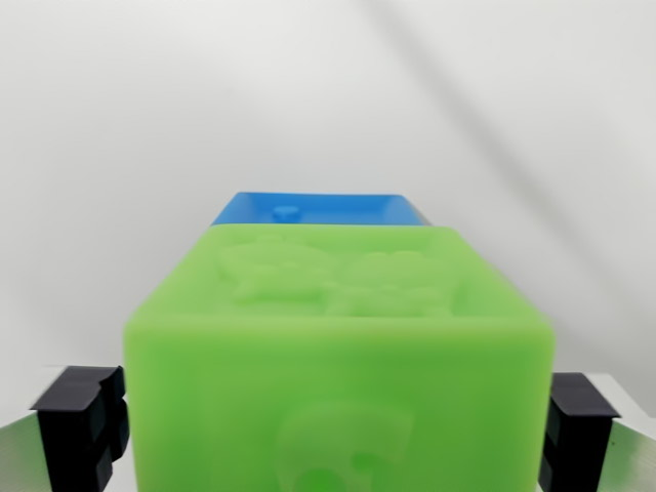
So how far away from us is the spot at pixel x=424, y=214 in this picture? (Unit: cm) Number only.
16.5
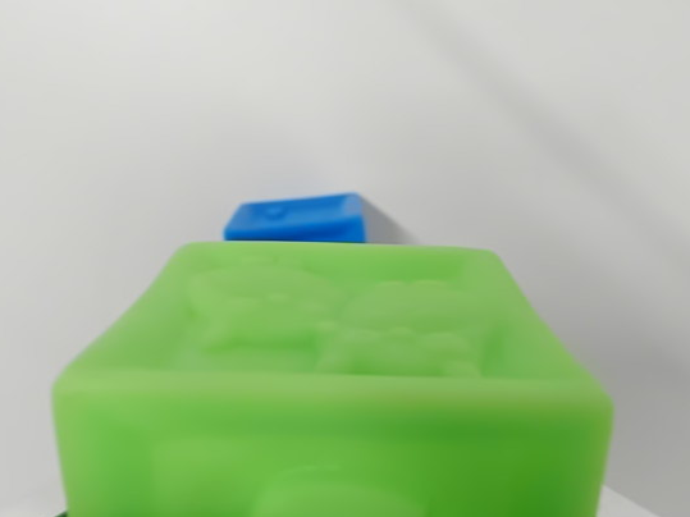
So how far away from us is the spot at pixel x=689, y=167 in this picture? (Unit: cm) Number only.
29.0
